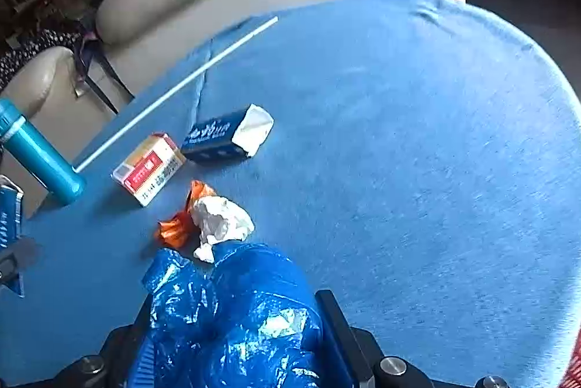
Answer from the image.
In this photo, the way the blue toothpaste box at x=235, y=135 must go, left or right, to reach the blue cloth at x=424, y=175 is right.
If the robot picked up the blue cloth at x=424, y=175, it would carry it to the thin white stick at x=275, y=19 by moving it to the left in the frame.
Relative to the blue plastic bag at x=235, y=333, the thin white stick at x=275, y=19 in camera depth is farther.
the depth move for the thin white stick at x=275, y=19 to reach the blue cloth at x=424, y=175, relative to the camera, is closer
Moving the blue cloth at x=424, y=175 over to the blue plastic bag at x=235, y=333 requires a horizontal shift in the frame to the left.
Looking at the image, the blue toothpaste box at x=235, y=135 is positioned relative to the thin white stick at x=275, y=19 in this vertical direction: down.
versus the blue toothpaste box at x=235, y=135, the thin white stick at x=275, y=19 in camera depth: farther
